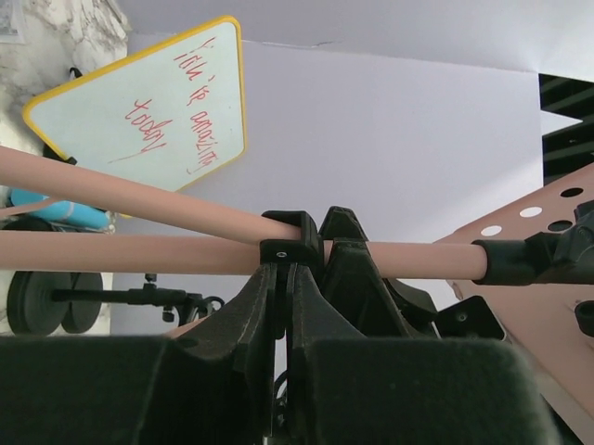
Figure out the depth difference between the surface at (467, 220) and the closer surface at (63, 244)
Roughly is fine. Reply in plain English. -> Roughly 65cm farther from the camera.
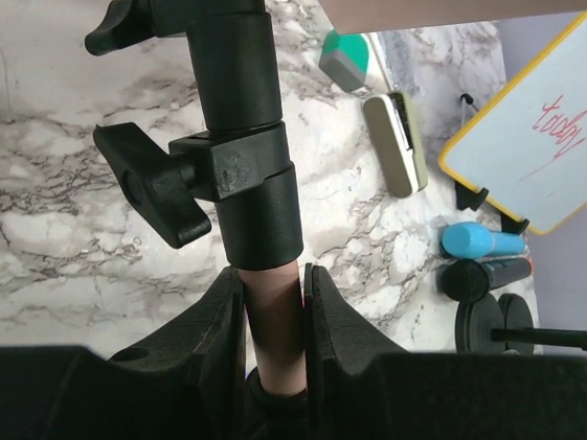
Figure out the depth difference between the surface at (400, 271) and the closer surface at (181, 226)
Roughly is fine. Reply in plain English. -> Roughly 33cm farther from the camera.
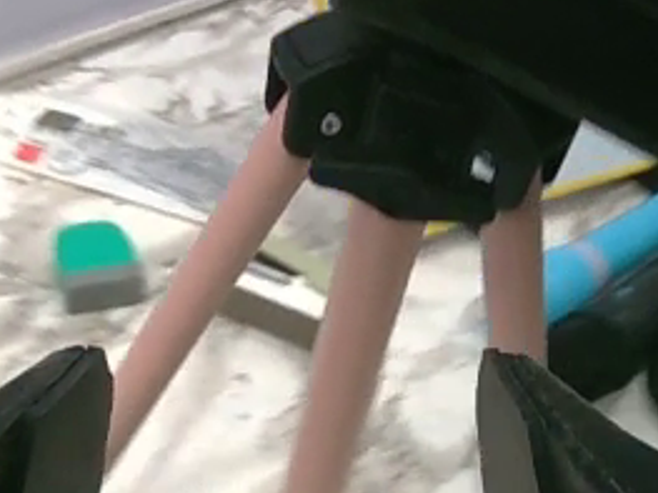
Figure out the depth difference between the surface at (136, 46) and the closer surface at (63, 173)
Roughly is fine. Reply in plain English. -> Roughly 13cm farther from the camera.
